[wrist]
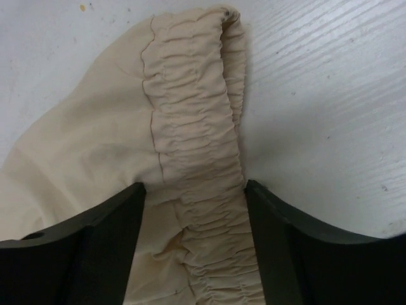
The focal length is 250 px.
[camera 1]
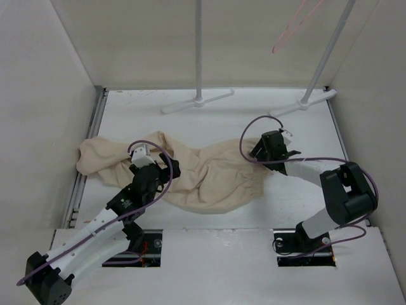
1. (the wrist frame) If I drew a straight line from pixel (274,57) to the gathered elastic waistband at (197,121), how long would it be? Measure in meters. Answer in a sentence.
The actual distance between pixel (274,57) and the gathered elastic waistband at (197,121) is close to 0.053 metres.
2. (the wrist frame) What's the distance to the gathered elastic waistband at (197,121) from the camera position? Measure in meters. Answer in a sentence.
The gathered elastic waistband at (197,121) has a depth from the camera of 0.135 metres.
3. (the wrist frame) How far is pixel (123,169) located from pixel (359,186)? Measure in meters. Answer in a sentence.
A straight line from pixel (123,169) to pixel (359,186) would be 0.132 metres long.
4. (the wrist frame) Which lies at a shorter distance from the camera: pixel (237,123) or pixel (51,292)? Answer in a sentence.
From the camera's viewpoint, the closer of pixel (237,123) and pixel (51,292) is pixel (51,292).
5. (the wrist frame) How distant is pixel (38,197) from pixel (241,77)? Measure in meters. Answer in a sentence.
The real-world distance between pixel (241,77) and pixel (38,197) is approximately 0.179 metres.
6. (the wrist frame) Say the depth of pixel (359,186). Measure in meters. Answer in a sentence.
The depth at pixel (359,186) is 0.131 metres.
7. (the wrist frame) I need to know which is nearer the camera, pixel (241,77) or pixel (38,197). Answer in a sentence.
Of pixel (241,77) and pixel (38,197), nearest the camera position is pixel (241,77).
